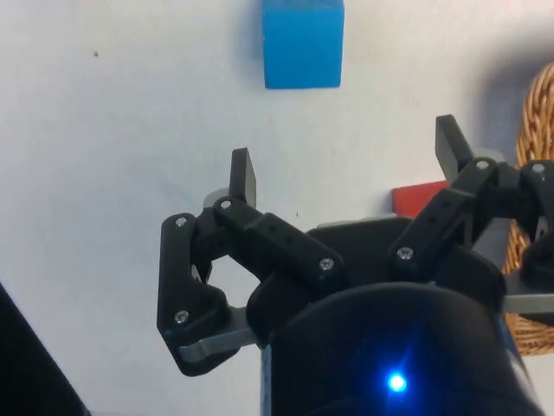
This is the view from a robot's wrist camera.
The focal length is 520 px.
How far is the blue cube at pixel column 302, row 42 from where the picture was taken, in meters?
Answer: 0.316 m
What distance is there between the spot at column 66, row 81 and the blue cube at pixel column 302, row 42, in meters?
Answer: 0.179 m
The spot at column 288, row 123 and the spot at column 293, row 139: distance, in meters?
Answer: 0.014 m
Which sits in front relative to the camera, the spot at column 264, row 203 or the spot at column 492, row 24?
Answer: The spot at column 492, row 24
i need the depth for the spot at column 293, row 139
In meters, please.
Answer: 0.416 m
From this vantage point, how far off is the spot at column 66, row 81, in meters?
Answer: 0.381 m
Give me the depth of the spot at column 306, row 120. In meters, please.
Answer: 0.406 m
